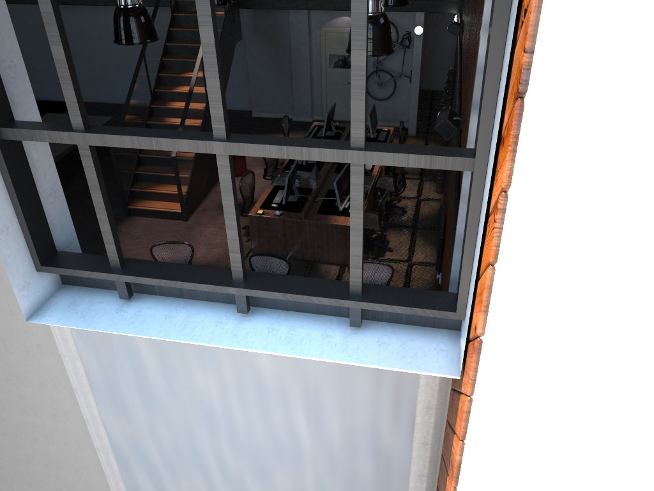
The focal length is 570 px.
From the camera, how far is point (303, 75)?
45.1 ft

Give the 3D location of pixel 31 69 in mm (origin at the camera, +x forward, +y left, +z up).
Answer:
(15734, 8206, 4888)

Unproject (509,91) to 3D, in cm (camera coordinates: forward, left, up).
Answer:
(190, -61, 52)

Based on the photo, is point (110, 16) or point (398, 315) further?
point (110, 16)

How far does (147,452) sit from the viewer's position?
4.60 metres

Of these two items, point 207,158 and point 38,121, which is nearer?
point 38,121

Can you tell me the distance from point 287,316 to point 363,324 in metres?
0.42

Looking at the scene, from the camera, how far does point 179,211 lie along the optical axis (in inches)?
399

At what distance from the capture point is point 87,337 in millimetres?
3981

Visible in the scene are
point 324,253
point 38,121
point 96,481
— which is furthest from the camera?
point 324,253

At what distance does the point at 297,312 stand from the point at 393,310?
0.59 meters

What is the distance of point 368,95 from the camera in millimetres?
13690

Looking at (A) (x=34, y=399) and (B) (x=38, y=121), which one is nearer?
(B) (x=38, y=121)

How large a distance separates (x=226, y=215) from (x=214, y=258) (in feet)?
21.7

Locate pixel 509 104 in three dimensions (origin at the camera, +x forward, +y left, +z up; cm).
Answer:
(189, -61, 47)

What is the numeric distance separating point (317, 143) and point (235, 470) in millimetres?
3075

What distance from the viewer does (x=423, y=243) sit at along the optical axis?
949 cm

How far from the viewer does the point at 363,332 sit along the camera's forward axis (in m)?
2.99

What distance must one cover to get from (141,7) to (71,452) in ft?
13.6

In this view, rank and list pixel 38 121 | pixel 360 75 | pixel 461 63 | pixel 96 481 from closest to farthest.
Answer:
1. pixel 360 75
2. pixel 38 121
3. pixel 96 481
4. pixel 461 63

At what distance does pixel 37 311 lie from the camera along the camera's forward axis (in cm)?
318

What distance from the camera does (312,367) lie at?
145 inches

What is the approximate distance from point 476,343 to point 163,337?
1628 mm
